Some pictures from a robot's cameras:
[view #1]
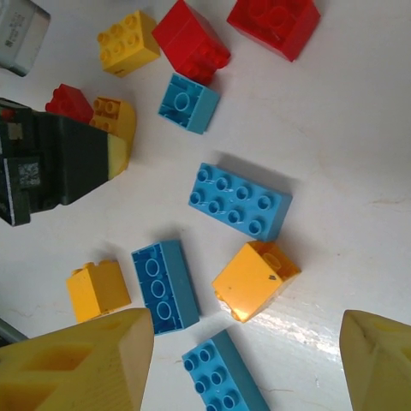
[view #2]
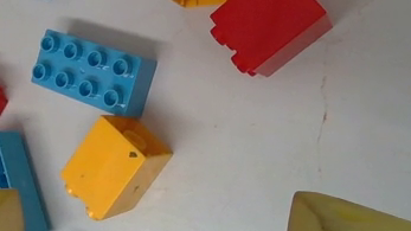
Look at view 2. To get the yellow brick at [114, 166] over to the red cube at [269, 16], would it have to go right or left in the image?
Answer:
Right.
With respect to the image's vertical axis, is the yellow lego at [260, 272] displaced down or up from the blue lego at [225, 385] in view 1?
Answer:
Up.
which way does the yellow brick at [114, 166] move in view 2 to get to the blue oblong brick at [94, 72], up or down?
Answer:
Up.
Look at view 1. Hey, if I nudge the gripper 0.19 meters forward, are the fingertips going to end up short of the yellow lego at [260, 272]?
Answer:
No.
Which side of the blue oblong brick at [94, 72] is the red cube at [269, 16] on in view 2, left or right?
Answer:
Right.
